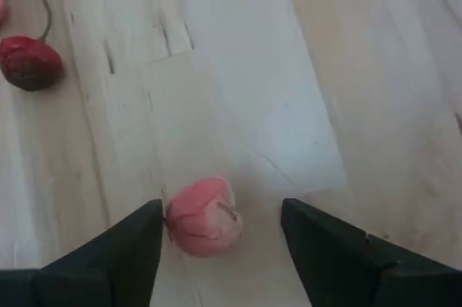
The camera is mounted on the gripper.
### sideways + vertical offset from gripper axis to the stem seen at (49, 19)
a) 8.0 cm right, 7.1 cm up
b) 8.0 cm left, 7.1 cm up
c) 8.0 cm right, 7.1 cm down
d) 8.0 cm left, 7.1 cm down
b)

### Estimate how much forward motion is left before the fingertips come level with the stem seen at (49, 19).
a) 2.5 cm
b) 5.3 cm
b)

